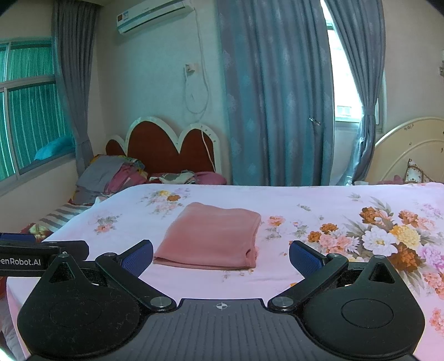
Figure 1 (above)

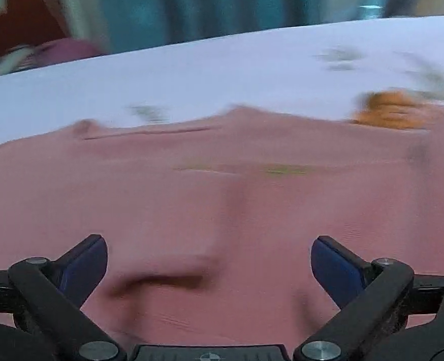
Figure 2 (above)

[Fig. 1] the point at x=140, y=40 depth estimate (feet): 5
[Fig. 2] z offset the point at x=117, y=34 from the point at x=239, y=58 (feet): 3
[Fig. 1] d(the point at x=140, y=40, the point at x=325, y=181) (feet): 7
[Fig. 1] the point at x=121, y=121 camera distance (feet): 6
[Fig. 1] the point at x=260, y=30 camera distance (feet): 4
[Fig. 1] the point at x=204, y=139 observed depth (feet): 6
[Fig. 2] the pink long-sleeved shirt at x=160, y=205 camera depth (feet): 1
